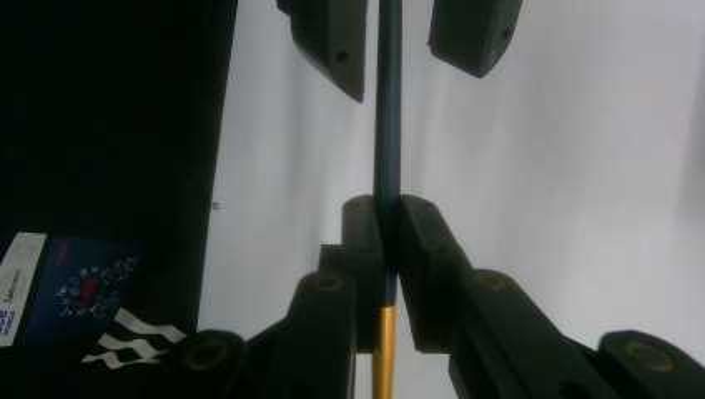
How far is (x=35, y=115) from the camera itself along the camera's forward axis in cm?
16.1

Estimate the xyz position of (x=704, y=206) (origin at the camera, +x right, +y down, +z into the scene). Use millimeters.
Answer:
(196, 4, 200)

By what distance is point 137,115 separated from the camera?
181 millimetres

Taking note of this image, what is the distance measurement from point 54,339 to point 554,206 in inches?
10.09

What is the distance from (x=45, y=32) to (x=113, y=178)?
0.069 metres

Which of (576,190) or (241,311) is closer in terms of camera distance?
(241,311)

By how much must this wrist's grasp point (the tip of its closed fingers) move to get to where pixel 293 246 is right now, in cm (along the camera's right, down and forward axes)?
(-3.5, 1.5, 4.8)

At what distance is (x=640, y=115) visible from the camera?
0.613 ft

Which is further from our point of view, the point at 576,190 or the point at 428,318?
the point at 576,190

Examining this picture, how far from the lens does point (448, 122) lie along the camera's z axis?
0.168m

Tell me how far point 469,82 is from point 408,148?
0.043 metres

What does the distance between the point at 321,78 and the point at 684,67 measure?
19.1 centimetres

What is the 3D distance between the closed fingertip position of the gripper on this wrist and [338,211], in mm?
52

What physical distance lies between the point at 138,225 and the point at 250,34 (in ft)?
0.393

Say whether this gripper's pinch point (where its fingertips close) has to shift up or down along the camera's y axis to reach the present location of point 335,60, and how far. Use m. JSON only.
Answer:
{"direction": "up", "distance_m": 0.037}

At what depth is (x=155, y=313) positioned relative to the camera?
9.03 inches

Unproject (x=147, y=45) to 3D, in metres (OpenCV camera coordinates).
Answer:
(-0.100, -0.075, 0.176)

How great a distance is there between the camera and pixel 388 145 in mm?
87

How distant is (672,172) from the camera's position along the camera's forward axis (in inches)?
7.64

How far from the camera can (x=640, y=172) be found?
0.190 m

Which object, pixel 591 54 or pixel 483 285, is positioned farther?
pixel 591 54

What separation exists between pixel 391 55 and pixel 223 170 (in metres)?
0.095

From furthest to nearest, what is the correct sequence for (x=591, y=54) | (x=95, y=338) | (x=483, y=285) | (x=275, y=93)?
(x=95, y=338) → (x=591, y=54) → (x=275, y=93) → (x=483, y=285)

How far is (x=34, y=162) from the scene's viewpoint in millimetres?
163

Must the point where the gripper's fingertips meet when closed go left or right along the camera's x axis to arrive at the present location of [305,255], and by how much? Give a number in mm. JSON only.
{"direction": "left", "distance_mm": 30}

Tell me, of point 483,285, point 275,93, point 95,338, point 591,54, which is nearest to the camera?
point 483,285

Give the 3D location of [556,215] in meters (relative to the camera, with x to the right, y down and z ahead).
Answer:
(0.104, 0.008, 0.183)
